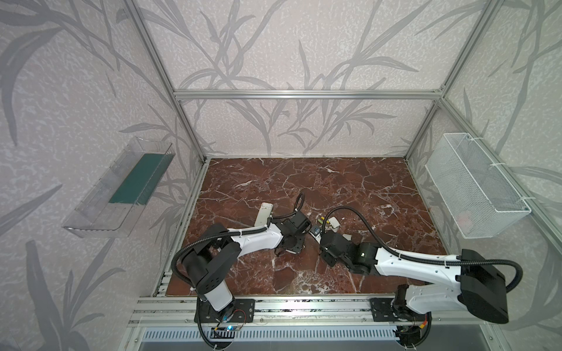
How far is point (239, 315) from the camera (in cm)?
74.2
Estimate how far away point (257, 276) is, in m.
0.834
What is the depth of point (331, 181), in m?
1.142
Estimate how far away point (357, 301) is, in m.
0.790
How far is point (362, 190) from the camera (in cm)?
110.4
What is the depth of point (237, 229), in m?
0.529
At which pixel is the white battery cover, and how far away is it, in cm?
(333, 221), 98.5 cm
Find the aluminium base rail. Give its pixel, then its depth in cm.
(147, 311), 76.9 cm
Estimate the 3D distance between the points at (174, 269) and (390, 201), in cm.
94.3
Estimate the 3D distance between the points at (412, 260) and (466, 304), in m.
0.122
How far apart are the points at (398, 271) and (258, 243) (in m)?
0.359
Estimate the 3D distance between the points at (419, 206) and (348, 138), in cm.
49.9
